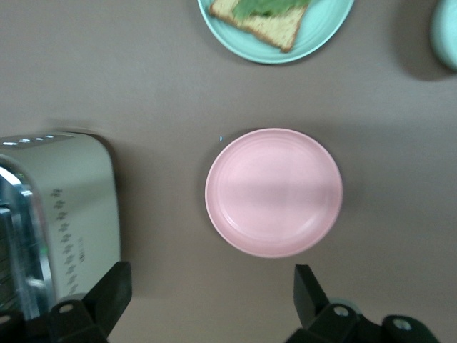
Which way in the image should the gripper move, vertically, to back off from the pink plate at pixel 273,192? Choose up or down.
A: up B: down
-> B
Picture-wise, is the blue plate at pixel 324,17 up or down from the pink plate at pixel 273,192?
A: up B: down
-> A
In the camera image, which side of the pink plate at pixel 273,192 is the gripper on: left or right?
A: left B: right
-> A
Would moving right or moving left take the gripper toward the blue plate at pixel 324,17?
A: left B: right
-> B
